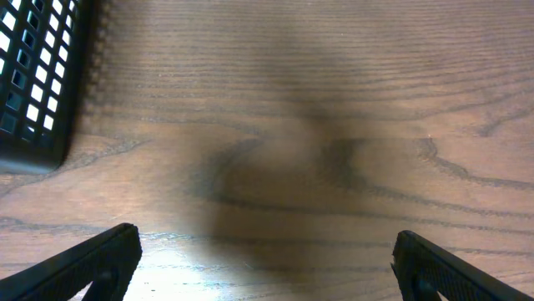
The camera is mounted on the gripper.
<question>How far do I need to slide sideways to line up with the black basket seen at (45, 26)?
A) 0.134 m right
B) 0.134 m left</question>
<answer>B</answer>
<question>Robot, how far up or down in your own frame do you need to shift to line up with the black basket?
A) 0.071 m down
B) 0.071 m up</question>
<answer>B</answer>
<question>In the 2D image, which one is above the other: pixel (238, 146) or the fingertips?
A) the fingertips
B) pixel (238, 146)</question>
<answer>B</answer>
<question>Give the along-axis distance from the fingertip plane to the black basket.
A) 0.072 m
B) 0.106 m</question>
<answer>B</answer>
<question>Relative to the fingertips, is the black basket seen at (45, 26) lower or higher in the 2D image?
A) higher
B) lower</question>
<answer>A</answer>
